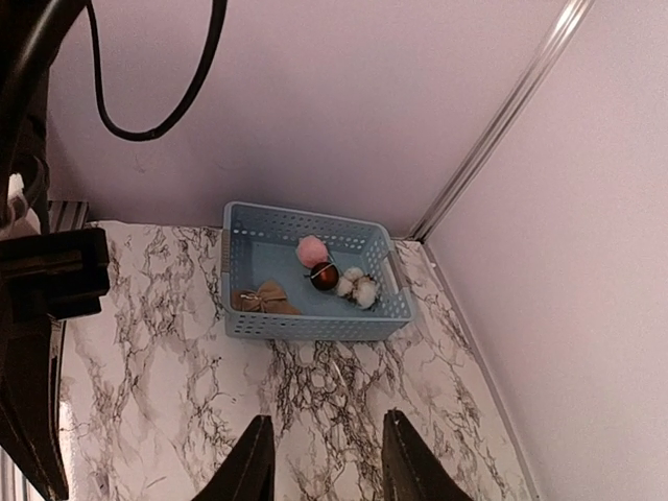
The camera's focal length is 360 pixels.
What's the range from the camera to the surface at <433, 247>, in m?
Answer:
Somewhere near 0.829 m.
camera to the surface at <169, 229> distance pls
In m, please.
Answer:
Roughly 0.586 m.
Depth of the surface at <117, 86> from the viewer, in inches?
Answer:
16.7 in from the camera.
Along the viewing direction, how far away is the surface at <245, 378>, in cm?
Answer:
Estimated at 46.7 cm.
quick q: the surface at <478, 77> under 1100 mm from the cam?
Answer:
Yes.
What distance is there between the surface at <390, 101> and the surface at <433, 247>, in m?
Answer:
Somewhere around 0.387 m.
